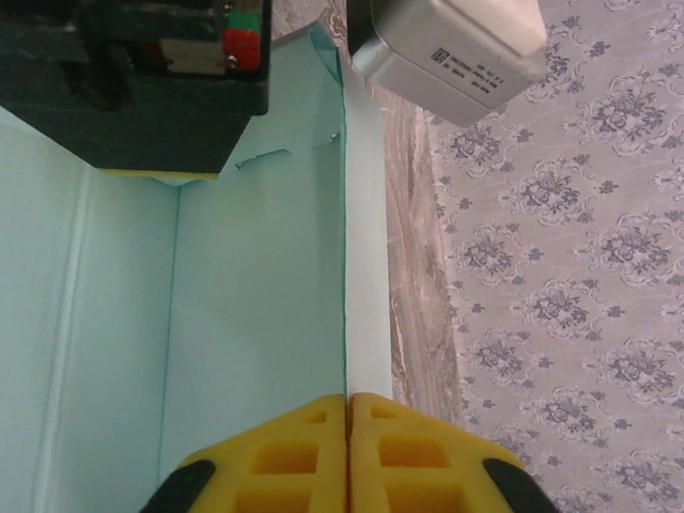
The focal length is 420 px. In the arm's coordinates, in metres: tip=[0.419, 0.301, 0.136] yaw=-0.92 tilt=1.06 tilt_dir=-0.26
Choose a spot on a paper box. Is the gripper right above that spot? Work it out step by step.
Paper box: pixel (257, 277)
Spot straight below the gripper: (113, 375)
Error right in the picture ≈ 0.029 m
Error up in the picture ≈ 0.035 m
Picture right, in the arm's axes = (cos(yaw), sin(yaw)) = (cos(-0.92), sin(-0.92)) = (0.606, -0.796)
Picture up, in the arm's axes = (-sin(yaw), cos(yaw)) = (0.796, 0.606)
Move = error right × picture right + error up × picture up = 0.029 × (0.606, -0.796) + 0.035 × (0.796, 0.606) = (0.045, -0.002) m
New position = tip + move = (0.419, 0.301) + (0.045, -0.002) = (0.464, 0.299) m
Length of the move = √(0.045² + (-0.002)²) = 0.045 m
Lined up (within 0.02 m)? 0.045 ≥ 0.02, so no
